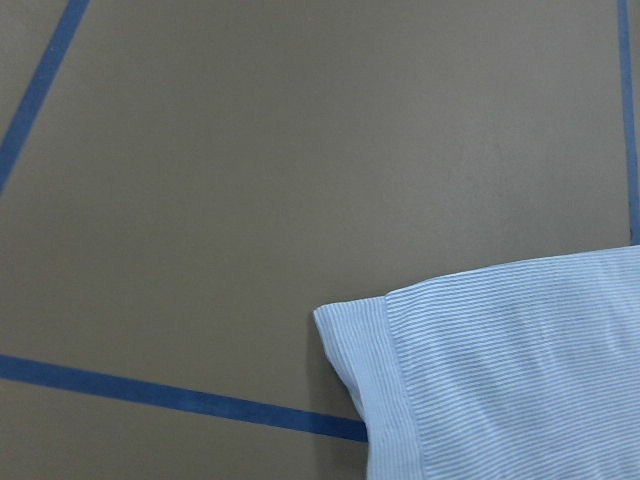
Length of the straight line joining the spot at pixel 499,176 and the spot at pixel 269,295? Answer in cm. 16.1 cm
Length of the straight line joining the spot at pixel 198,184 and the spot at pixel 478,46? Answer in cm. 21.0 cm
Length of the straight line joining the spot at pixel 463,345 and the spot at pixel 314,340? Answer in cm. 7.9 cm
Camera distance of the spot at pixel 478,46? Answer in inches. 12.1 in
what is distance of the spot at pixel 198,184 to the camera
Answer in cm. 22.5 cm
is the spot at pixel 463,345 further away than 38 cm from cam no
